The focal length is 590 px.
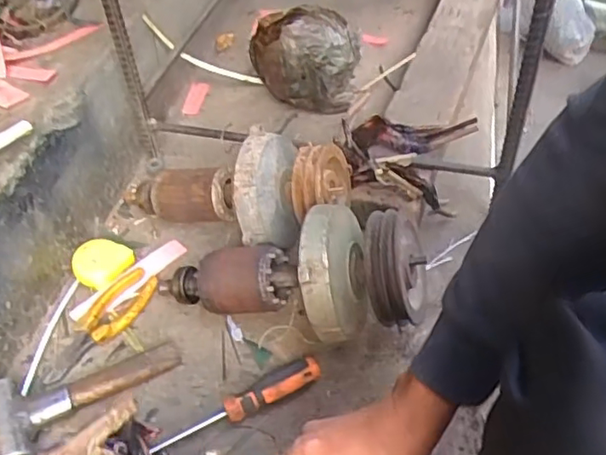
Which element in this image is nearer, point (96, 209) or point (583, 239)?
point (583, 239)

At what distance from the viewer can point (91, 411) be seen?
636 millimetres

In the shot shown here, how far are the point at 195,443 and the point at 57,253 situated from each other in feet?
0.99

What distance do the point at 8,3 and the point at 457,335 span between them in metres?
0.82

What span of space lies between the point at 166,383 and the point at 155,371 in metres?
0.02

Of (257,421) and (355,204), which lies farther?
(355,204)

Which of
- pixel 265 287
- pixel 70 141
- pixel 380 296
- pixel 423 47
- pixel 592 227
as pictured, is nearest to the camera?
pixel 592 227

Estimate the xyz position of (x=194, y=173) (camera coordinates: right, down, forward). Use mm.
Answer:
(-142, -71, 784)

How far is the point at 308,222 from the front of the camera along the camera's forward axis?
609 mm

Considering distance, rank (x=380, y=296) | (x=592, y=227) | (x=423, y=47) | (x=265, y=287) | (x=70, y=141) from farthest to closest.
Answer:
(x=423, y=47), (x=70, y=141), (x=265, y=287), (x=380, y=296), (x=592, y=227)

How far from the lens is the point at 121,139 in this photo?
0.88 metres

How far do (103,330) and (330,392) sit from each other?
0.27 metres

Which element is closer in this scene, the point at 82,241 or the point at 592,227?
the point at 592,227

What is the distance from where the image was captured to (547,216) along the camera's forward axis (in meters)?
0.37

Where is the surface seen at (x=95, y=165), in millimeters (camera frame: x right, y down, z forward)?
(-281, -84, 818)

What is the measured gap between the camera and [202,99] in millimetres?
1084

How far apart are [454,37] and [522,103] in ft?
1.29

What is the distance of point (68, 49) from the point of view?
82.2 centimetres

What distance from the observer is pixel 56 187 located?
73.8 cm

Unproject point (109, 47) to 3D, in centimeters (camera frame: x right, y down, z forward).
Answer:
(-26.0, -24.2, 81.0)

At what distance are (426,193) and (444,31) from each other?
0.44 meters

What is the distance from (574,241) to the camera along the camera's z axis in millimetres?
362

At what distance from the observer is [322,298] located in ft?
1.93
